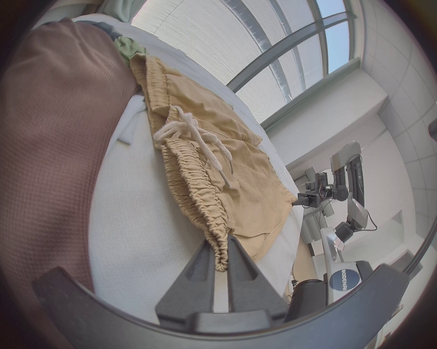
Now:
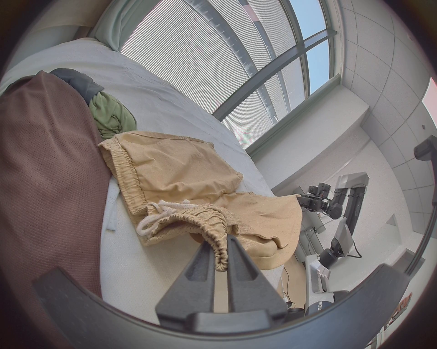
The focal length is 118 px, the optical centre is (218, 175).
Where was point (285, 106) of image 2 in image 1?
[300, 86]
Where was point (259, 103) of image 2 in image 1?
[273, 80]
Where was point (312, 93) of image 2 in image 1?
[330, 72]
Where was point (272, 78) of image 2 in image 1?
[287, 54]
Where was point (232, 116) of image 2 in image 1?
[244, 92]
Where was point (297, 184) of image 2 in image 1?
[310, 164]
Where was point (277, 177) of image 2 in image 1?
[289, 156]
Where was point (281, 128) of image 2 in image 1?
[296, 106]
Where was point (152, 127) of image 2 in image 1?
hidden
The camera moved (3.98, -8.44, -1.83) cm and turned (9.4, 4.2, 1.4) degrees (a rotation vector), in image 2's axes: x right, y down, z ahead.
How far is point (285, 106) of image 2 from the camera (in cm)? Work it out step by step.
In image 1: (300, 86)
Lens distortion: too large to triangulate
Depth ≈ 169.0 cm
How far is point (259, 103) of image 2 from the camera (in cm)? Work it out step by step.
In image 1: (273, 80)
Lens distortion: too large to triangulate
Depth ≈ 149.2 cm
